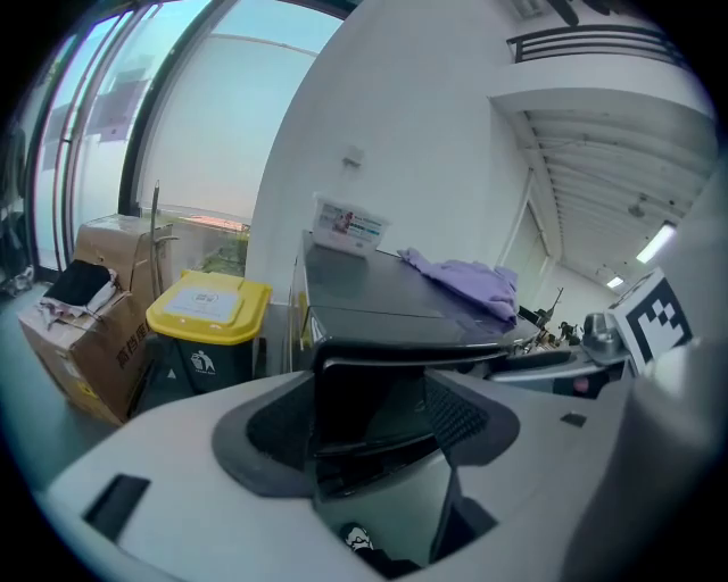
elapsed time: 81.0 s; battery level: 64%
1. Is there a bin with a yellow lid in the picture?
Yes, there is a bin with a yellow lid.
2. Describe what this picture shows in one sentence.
A fisheye view from a gripper shows a white-walled room with a purple cloth and a plastic box on a dark surface, a yellow-lidded bin, cardboard boxes and large windows.
3. Could you estimate how far the spot at pixel (504, 281) is from the camera?
29.3 centimetres
4. Camera-to-spot at pixel (431, 387) range?
8.0 centimetres
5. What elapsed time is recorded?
81.0 s
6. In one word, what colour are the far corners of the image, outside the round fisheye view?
Black
7. Who's farther from the camera here, the point near (371, 393) or the spot at pixel (501, 296)?
the spot at pixel (501, 296)
